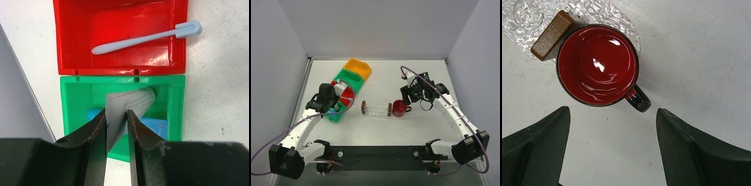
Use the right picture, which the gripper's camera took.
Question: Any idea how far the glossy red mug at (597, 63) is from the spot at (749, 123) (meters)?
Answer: ~0.243 meters

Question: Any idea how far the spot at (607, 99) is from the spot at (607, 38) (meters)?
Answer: ~0.095 meters

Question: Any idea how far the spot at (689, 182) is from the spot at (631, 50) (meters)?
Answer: ~0.158 meters

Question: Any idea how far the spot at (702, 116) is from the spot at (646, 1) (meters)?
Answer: ~0.187 meters

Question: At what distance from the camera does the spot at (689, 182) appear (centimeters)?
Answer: Close to 8.7 centimeters.

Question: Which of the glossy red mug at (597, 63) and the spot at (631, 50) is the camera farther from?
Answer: The farther one is the glossy red mug at (597, 63).

